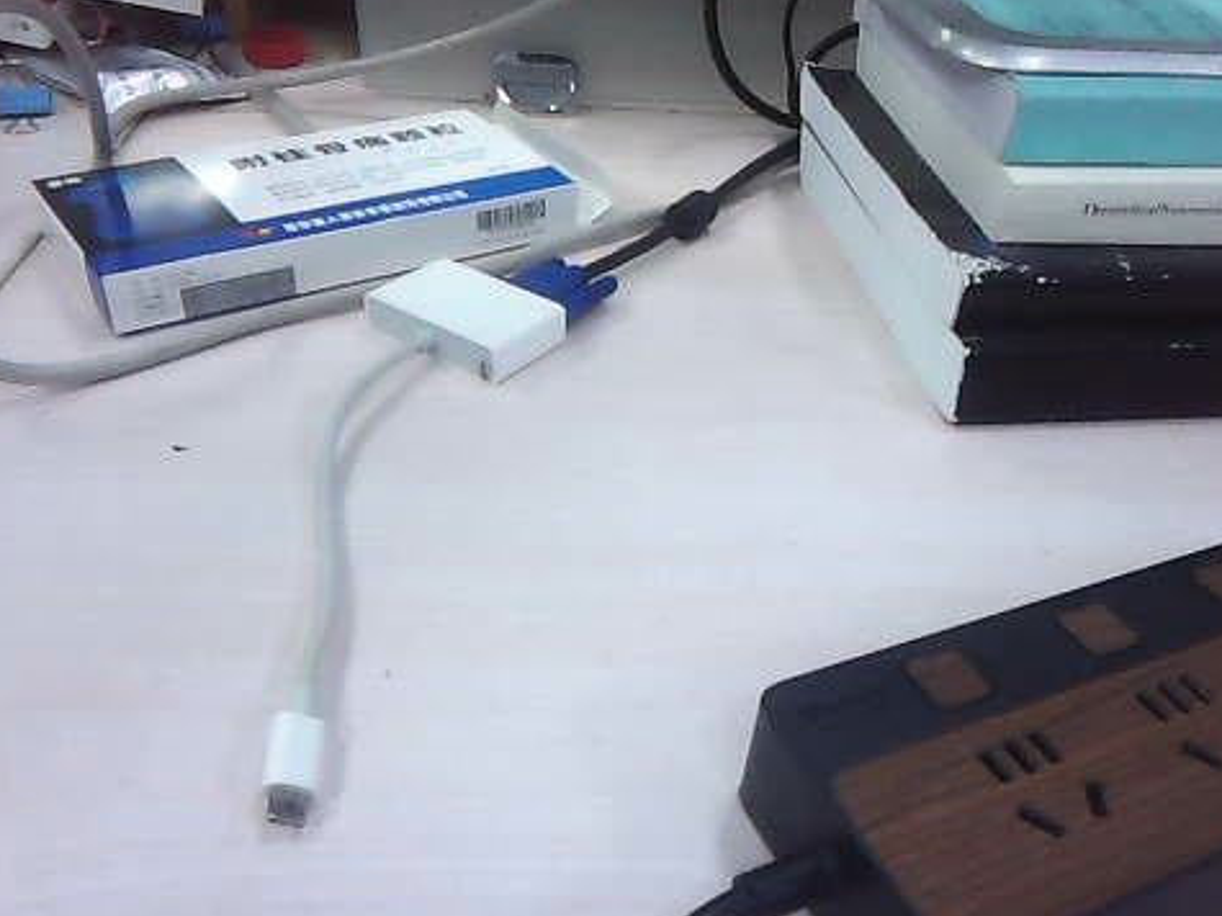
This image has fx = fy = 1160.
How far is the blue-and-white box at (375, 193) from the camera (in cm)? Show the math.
Actual size ≈ 18.4 cm
Edges: (83, 256), (546, 157)
Size in the image = √((546 − 83)² + (256 − 157)²) = 473 px
Depth = focal length × actual size / size in the image = 1160 × 18.4 / 473 = 45.1 cm
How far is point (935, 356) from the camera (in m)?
0.393
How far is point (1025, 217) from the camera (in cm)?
38.4
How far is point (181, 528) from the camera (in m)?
0.320
